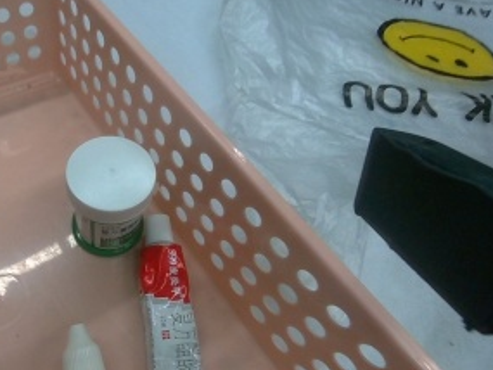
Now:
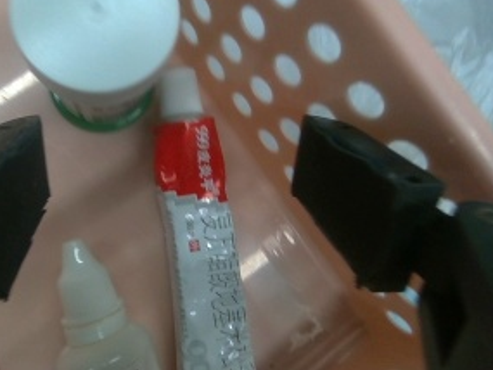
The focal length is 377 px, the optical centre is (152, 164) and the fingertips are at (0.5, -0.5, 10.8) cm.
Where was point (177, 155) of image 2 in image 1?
[155, 268]
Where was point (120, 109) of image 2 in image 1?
[119, 234]
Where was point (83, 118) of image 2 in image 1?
[94, 244]
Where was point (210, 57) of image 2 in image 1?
[177, 208]
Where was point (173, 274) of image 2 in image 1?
[150, 359]
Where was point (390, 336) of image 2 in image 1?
out of view
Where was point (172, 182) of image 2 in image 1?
[151, 286]
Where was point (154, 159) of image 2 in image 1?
[140, 274]
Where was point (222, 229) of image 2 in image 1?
[186, 323]
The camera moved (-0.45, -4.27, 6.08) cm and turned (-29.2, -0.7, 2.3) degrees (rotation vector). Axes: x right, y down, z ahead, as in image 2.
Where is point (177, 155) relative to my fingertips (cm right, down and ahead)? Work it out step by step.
Match in image 1: (155, 268)
Lens distortion: small
Without the rotation = (155, 268) rotated by (29.2, 0.7, -2.3) degrees = (160, 71)
Disparity in y = 71 - 155 = -84 px
Pixels from centre = 71 - 164 = -93 px
Depth = (focal length * move down - pixels from centre * move ahead) / disparity = (377 * (-4.27) - (-93) * 6.08) / (-84) = (-1609.79 - (-565.44)) / (-84) = -1044.35 / (-84) = 12.4 cm
Right of the camera = (x - centre x) * depth / focal length = (177 - 152) * 12.4 / 377 = 0.8 cm
Down from the camera = (y - centre y) * depth / focal length = (155 - 164) * 12.4 / 377 = -0.3 cm
Offset = (right, down, depth) - fingertips = (0.8, -0.3, 12.4) - (0.5, -0.5, 10.8) = (0.3, 0.2, 1.6) cm
Would the fingertips close on that exact spot? no
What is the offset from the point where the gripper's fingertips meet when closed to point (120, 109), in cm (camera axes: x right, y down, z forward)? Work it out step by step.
Match in image 1: (119, 234)
Lens distortion: small
Without the rotation = (119, 234) rotated by (29.2, 0.7, -2.3) degrees = (122, 38)
Disparity in y = 38 - 109 = -71 px
Pixels from centre = 38 - 164 = -126 px
Depth = (focal length * move down - pixels from centre * move ahead) / disparity = (377 * (-4.27) - (-126) * 6.08) / (-71) = (-1609.79 - (-766.08)) / (-71) = -843.71 / (-71) = 11.9 cm
Right of the camera = (x - centre x) * depth / focal length = (120 - 152) * 11.9 / 377 = -1.0 cm
Down from the camera = (y - centre y) * depth / focal length = (109 - 164) * 11.9 / 377 = -1.7 cm
Offset = (right, down, depth) - fingertips = (-1.0, -1.7, 11.9) - (0.5, -0.5, 10.8) = (-1.5, -1.2, 1.1) cm
Would the fingertips close on that exact spot? maybe
